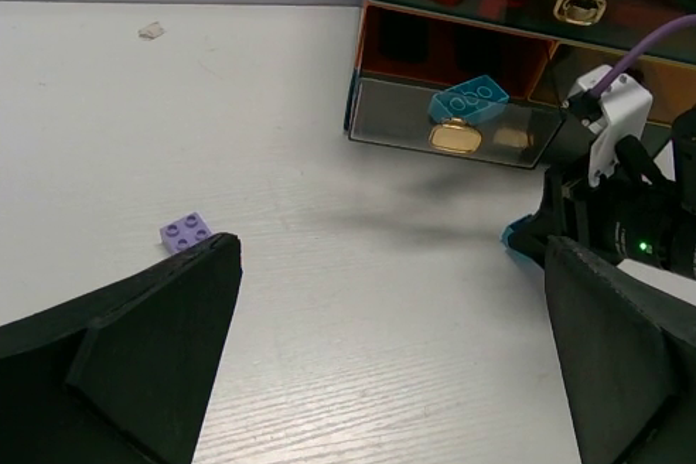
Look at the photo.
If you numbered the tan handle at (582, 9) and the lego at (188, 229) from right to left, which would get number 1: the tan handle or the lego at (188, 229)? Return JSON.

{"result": "the tan handle"}

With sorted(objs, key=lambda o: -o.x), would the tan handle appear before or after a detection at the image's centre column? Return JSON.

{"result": "before"}

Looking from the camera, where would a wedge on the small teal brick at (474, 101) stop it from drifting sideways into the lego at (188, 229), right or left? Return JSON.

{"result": "left"}

